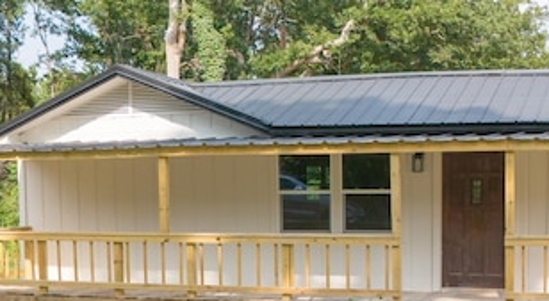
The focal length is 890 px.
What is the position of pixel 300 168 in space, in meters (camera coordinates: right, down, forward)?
(0.34, 0.24, 11.77)

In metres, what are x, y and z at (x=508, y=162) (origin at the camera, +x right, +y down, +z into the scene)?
(2.49, 0.13, 9.39)

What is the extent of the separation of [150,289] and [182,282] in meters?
0.72

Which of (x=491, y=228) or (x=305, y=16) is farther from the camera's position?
(x=305, y=16)

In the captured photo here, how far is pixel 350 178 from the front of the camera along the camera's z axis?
37.8 feet

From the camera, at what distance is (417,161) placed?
11.2m

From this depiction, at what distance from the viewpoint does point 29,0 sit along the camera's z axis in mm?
32232

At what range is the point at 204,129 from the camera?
40.2 ft

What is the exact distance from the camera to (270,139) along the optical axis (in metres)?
10.8

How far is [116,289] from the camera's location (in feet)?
36.0

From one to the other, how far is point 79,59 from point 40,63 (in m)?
1.76

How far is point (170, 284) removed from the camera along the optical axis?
1107 cm

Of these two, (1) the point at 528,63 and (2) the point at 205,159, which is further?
(1) the point at 528,63

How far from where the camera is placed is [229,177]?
12.1 metres

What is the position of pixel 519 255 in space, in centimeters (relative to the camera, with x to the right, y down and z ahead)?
(300, 129, 1076)

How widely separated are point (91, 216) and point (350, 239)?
4564 mm

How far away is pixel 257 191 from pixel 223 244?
1.00m

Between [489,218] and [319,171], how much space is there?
225cm

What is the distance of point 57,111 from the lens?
12.8 meters

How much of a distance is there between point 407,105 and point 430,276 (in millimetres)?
2254

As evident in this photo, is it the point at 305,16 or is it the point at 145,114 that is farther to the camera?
the point at 305,16
